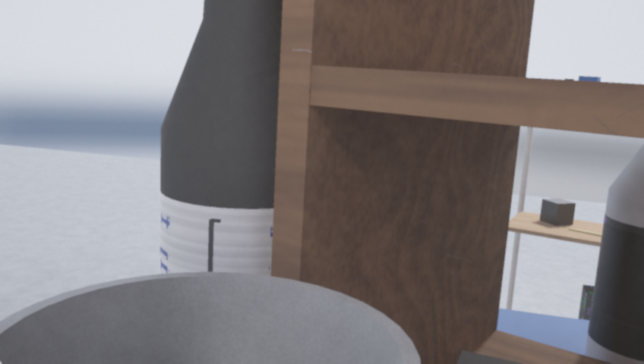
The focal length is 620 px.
[INFO] the spot at pixel [203, 149] camera distance (inches): 8.0
[INFO] camera-to-spot at pixel [588, 255] distance (inches): 119.1
[INFO] spatial distance the spot at pixel [380, 4] to the spot at pixel [588, 255] (inches): 123.2
